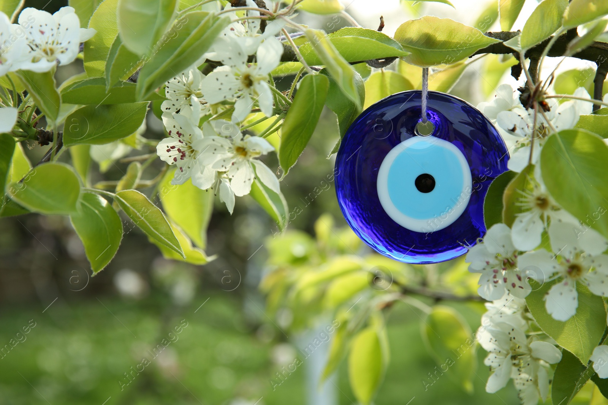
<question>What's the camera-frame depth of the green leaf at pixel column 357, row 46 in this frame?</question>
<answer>approx. 24 centimetres</answer>
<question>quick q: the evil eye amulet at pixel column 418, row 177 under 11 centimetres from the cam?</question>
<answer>no</answer>
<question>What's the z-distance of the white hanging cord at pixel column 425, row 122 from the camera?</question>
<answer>approx. 25 centimetres</answer>
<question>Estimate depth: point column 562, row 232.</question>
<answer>approx. 22 centimetres</answer>
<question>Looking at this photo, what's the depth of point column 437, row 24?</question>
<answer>approx. 24 centimetres</answer>
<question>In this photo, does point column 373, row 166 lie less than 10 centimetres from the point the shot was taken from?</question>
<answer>no</answer>
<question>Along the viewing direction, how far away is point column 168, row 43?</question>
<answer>approx. 21 centimetres</answer>
